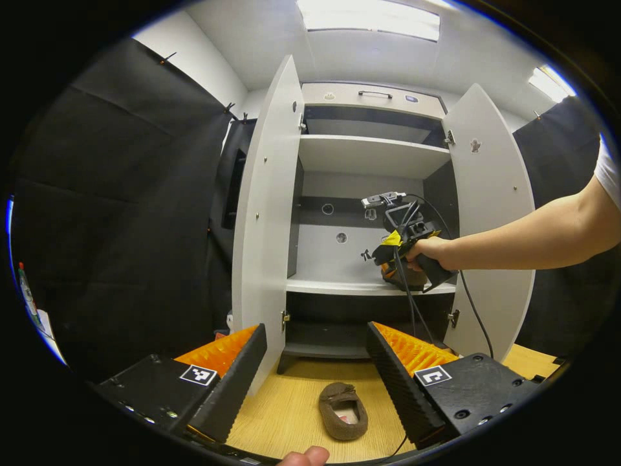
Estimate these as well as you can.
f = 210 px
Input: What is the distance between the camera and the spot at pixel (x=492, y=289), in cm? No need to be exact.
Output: It's roughly 28 cm from the lens.
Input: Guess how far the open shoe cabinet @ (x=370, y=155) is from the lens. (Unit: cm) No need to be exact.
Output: Roughly 57 cm.
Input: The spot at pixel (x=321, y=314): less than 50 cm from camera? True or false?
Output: False.
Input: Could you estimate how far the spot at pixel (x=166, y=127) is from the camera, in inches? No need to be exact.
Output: It's roughly 22 in from the lens.
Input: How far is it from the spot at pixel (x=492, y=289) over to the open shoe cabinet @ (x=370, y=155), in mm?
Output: 526 mm
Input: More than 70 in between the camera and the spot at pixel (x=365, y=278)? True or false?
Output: False.
